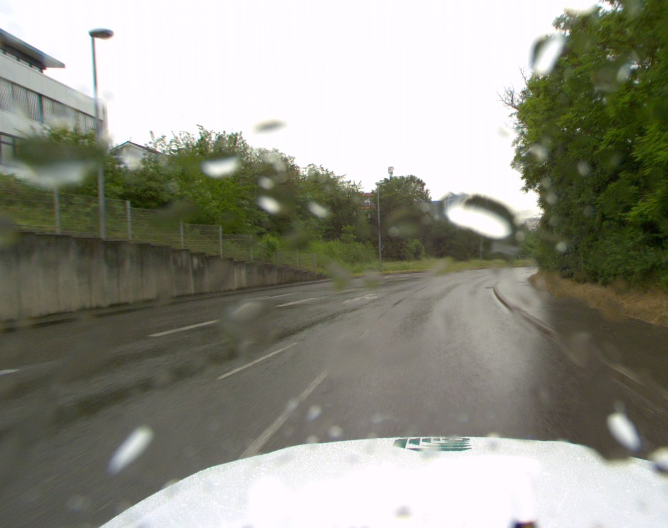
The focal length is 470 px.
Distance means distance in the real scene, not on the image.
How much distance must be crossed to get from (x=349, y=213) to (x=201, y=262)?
1416 inches

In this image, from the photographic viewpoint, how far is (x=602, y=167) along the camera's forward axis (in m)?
13.4

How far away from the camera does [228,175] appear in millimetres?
28152

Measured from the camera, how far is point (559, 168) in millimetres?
19884

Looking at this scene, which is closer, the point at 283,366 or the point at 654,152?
the point at 283,366

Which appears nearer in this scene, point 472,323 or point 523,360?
point 523,360

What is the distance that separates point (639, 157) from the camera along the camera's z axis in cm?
1034

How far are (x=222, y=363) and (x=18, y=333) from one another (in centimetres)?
640

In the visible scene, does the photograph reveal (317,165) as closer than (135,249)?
No

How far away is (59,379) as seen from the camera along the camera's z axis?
13.6 meters

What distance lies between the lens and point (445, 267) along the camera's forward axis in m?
51.8

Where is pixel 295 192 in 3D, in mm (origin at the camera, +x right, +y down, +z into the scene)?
(-2370, -4919, 33634)

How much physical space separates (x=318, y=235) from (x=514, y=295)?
27740mm

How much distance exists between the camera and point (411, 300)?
17.0 meters

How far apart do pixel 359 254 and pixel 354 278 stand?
10430 millimetres

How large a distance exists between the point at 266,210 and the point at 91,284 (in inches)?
822

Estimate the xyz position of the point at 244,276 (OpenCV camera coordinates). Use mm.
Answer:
(-3794, 553, 22623)

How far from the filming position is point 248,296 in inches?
792

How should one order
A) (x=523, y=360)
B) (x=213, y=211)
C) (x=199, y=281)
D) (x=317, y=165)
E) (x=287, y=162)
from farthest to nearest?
(x=317, y=165) > (x=287, y=162) > (x=213, y=211) > (x=199, y=281) > (x=523, y=360)

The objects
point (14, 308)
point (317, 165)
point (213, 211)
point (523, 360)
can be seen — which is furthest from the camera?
point (317, 165)

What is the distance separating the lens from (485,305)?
15.1 meters

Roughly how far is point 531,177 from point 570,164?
575 centimetres

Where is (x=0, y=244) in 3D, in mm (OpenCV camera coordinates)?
(-7339, -448, 12396)
